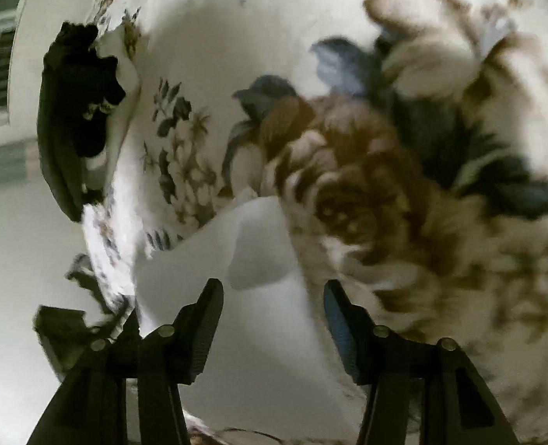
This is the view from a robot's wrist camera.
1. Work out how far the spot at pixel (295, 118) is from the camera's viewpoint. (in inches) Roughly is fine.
6 in
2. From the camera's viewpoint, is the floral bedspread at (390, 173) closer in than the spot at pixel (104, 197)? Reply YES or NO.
YES
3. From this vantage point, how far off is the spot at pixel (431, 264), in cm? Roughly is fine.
10 cm
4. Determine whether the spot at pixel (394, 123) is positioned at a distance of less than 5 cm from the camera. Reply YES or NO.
NO
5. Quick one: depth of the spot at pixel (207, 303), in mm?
98 mm
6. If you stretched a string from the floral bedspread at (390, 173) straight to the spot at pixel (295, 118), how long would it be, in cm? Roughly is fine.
7 cm
